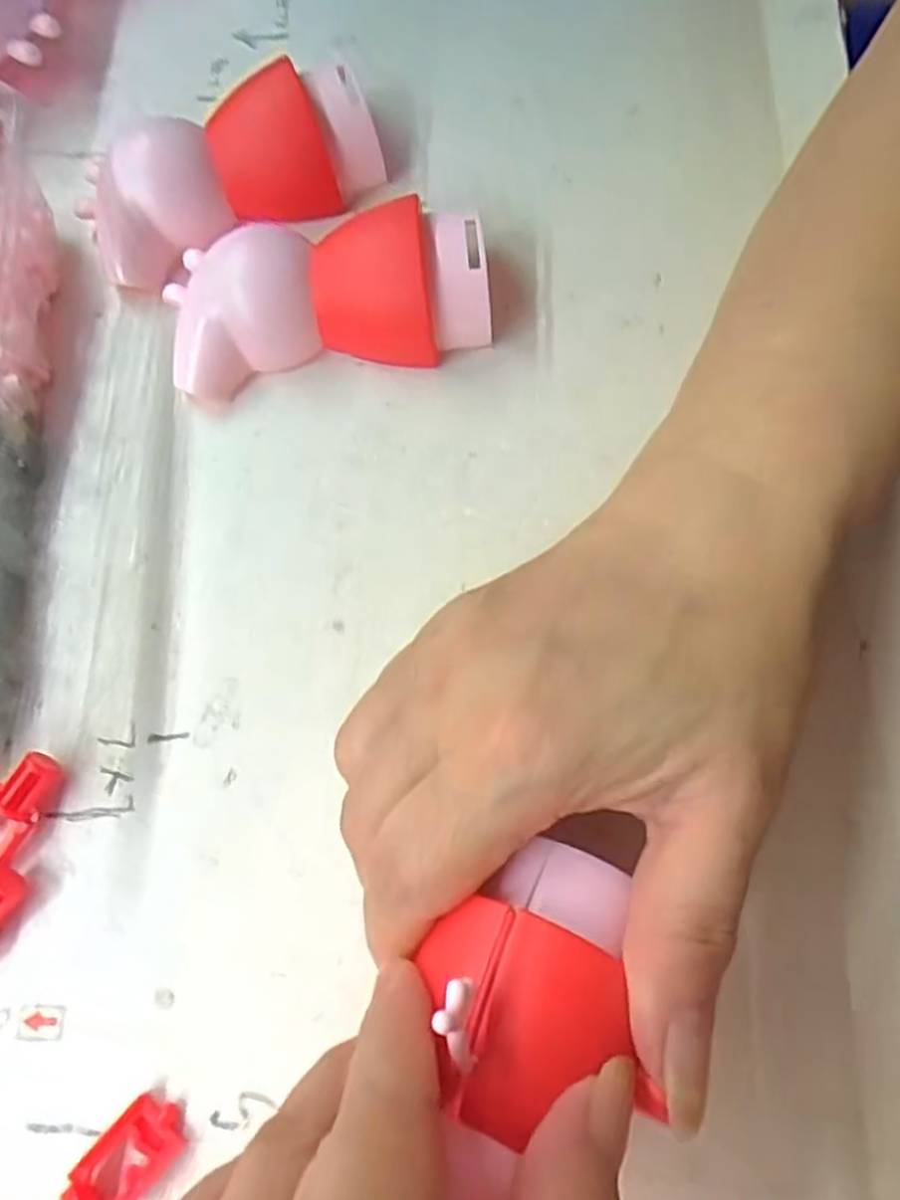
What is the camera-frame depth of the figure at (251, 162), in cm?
26.1
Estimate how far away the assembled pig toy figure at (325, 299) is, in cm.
24.4
